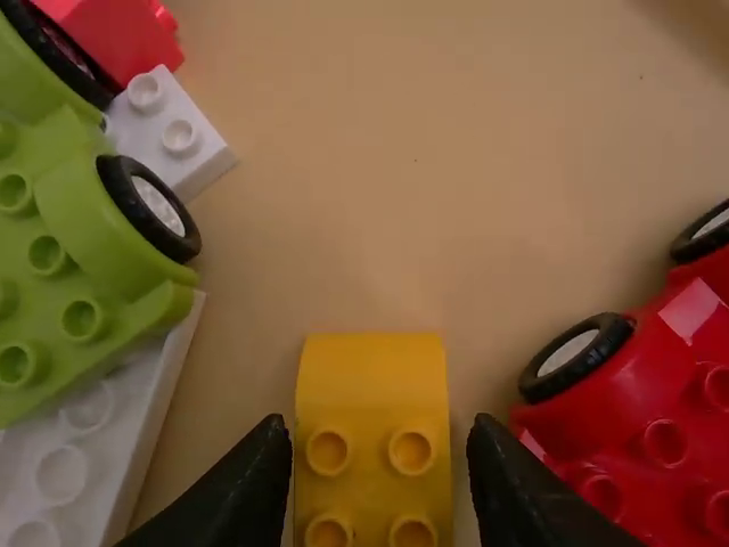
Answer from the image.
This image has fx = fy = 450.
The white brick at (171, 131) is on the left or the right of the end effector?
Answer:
left
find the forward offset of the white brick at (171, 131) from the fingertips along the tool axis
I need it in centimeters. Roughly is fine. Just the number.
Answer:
5
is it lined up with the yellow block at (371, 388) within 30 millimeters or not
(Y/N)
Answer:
Y
